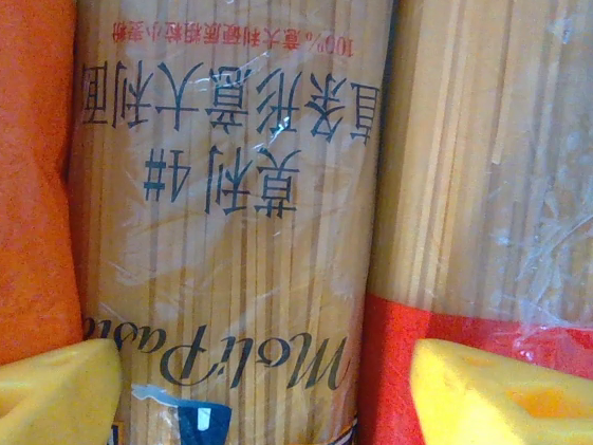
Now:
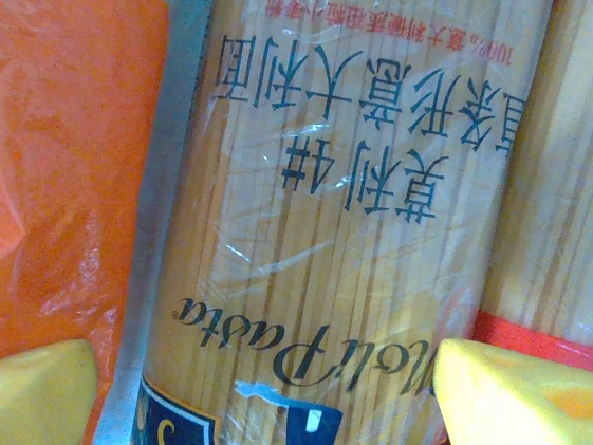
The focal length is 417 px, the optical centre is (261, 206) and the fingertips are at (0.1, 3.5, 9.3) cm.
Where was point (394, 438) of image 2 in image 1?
[289, 431]
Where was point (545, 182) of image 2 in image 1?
[413, 162]
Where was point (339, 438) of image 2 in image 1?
[231, 434]
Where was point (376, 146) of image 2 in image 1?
[228, 149]
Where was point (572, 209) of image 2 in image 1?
[438, 185]
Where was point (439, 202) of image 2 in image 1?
[298, 194]
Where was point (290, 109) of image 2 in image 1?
[143, 125]
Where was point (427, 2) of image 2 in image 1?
[260, 9]
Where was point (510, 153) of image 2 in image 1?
[371, 139]
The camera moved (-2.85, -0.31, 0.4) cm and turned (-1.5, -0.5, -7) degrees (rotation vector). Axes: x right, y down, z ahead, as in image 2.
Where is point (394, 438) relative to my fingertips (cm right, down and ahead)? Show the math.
In image 1: (289, 431)
Lens distortion: small
Corrected for the turn = (289, 431) rotated by (1.5, 0.5, 7) degrees = (266, 419)
Parallax in x = 266 - 394 = -128 px
Pixels from centre = 266 - 261 = 5 px
Depth = (focal length · move right - pixels from centre · move ahead) / parallax = (417 · (-2.85) - 5 · 0.4) / (-128) = (-1188.45 - 2) / (-128) = -1190.45 / (-128) = 9.3 cm
Right of the camera = (x - centre x) · depth / focal length = (394 - 261) · 9.3 / 417 = 3.0 cm
Down from the camera = (y - centre y) · depth / focal length = (438 - 206) · 9.3 / 417 = 5.2 cm
Offset = (right, down, depth) - fingertips = (3.0, 5.2, 9.3) - (0.1, 3.5, 9.3) = (2.9, 1.7, 0.0) cm
Would closing now pinch that exact spot? maybe
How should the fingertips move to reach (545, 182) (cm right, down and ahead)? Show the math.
In image 1: (413, 162)
Lens distortion: small
Corrected for the turn = (413, 162) rotated by (1.5, 0.5, 7) degrees = (422, 170)
Parallax in x = 422 - 545 = -123 px
Pixels from centre = 422 - 261 = 161 px
Depth = (focal length · move right - pixels from centre · move ahead) / parallax = (417 · (-2.85) - 161 · 0.4) / (-123) = (-1188.45 - 64.4) / (-123) = -1252.85 / (-123) = 10.2 cm
Right of the camera ≈ 7.1 cm
Down from the camera ≈ -0.6 cm
Offset = (right, down, depth) - fingertips = (7.1, -0.6, 10.2) - (0.1, 3.5, 9.3) = (7.0, -4.1, 0.9) cm
Would closing now pinch that exact spot? no
